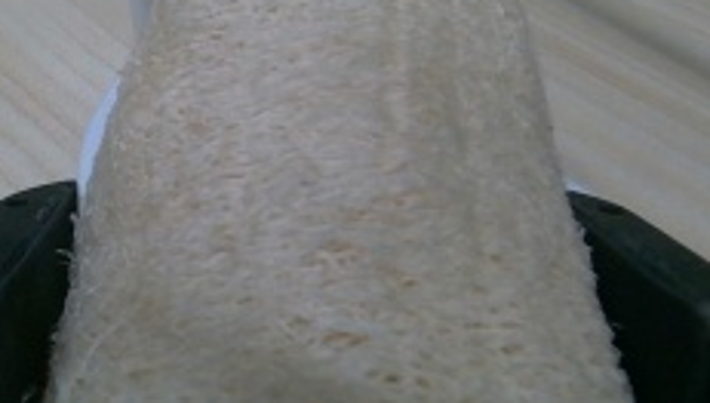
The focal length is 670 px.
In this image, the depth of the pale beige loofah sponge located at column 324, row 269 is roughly 5.9 cm.
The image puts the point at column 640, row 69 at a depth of 16.2 cm.
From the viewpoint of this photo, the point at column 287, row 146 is 6.6 cm away.
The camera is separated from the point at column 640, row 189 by 14.6 cm.
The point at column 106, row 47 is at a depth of 14.2 cm.
